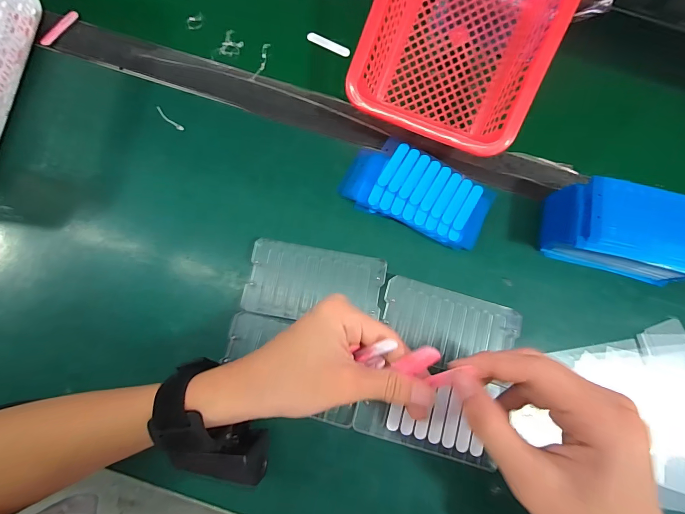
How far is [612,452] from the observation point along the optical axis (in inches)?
6.23

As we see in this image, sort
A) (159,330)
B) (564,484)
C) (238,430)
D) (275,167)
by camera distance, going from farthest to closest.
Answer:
(275,167) → (159,330) → (238,430) → (564,484)

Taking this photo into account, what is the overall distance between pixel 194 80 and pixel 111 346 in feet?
0.88

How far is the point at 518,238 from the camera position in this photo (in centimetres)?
32.3

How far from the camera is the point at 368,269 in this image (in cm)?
30.2

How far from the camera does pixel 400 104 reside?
0.35m

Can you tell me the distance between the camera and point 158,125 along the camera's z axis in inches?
13.10

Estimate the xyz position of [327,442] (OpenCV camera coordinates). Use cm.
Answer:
(-1.3, 15.6, 28.0)

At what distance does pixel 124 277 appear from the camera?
0.30 meters

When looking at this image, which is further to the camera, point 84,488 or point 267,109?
point 84,488

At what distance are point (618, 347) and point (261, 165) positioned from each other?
0.38 metres

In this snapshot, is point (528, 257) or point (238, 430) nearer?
point (238, 430)

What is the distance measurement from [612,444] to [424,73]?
334 mm

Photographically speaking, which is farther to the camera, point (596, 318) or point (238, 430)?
point (596, 318)

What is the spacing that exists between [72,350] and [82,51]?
11.77 inches

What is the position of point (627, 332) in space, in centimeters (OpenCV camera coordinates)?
(26.2, 6.9, 30.6)

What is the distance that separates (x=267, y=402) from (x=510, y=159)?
1.035ft

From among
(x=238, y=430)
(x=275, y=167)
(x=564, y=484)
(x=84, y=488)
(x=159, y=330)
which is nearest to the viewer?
(x=564, y=484)

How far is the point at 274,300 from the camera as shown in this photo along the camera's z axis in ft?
0.97

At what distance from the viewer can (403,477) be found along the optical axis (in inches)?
10.98

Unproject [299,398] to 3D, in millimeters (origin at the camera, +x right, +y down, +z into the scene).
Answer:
(-27, 89, 209)

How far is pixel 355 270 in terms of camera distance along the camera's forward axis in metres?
0.30

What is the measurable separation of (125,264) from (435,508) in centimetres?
33.7
